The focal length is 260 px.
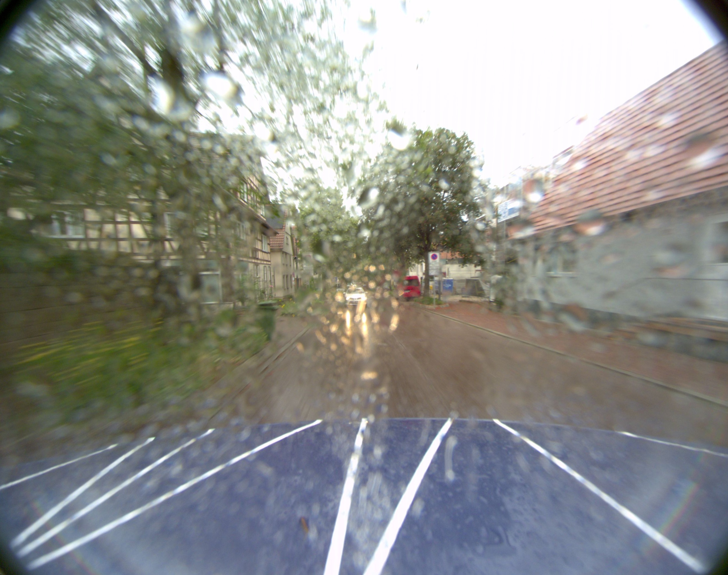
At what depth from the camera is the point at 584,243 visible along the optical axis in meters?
7.47

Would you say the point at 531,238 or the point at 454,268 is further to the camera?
the point at 454,268

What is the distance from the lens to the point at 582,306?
7545 mm

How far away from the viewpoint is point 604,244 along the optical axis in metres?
6.87

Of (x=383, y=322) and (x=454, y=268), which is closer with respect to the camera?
(x=383, y=322)

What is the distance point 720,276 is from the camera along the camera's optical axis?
471cm

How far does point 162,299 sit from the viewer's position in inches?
267

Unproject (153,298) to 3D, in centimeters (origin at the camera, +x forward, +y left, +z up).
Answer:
(653, 542, -22)

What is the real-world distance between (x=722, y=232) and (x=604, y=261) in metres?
2.14

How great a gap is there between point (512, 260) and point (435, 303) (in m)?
12.1

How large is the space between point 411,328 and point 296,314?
21.6 ft

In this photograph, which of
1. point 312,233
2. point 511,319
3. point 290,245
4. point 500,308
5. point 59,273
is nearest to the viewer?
point 59,273

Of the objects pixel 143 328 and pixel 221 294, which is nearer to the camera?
pixel 143 328

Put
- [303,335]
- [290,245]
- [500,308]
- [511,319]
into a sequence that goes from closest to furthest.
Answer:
[303,335], [511,319], [500,308], [290,245]

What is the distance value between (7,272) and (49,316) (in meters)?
0.93

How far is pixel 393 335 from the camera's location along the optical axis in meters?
8.41

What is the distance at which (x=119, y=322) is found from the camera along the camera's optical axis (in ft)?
19.2

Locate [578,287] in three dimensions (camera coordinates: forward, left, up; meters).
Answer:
(7.68, -6.41, 0.10)

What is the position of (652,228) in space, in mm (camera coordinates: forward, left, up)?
(5712, -6405, 1368)

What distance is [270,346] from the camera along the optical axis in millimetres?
6891

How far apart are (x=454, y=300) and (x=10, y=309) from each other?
24.6 meters

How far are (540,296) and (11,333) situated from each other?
13219 mm

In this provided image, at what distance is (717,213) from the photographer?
4.66m
